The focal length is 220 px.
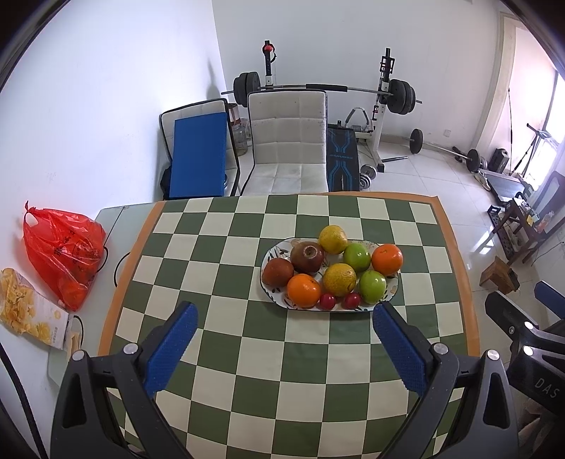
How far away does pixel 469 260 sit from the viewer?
115.7 centimetres

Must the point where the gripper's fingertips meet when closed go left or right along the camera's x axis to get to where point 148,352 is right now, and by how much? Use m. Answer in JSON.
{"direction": "left", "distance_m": 0.053}

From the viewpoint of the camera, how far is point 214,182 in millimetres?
970

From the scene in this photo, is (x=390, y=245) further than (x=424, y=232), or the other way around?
(x=424, y=232)

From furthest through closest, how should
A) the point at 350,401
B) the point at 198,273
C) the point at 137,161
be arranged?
the point at 137,161, the point at 198,273, the point at 350,401

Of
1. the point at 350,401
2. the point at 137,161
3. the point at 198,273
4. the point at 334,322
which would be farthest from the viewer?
the point at 137,161

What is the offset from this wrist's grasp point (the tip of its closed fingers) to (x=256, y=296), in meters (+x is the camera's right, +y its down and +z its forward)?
(-0.053, 0.076, 0.281)

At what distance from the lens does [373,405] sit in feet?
0.889

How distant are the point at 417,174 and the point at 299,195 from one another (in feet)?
5.730

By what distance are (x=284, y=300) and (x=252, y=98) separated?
37.37 inches

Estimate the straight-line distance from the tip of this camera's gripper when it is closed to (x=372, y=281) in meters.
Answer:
0.275

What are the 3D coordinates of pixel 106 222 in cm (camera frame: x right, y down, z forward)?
(-62.9, -6.0, 57.3)

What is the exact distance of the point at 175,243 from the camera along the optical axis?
1.638 ft

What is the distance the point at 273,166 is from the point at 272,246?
2.568ft

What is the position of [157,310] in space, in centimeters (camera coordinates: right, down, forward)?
(-27.5, 15.4, 39.6)

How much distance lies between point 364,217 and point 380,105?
1.609 metres

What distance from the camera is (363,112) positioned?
5.713 feet

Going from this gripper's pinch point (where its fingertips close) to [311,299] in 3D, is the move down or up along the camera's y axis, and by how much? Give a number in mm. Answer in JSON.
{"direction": "down", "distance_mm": 65}

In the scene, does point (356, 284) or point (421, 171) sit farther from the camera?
point (421, 171)

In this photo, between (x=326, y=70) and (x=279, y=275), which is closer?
(x=279, y=275)

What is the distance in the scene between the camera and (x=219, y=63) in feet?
4.775

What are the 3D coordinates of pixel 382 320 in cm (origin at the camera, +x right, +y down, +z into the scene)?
(5.1, 4.1, 9.8)

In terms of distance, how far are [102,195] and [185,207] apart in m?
0.467

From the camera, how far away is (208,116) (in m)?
0.890

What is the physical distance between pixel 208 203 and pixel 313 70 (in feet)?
5.889

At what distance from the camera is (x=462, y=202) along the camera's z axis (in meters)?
1.485

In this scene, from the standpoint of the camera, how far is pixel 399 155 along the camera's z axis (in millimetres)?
1898
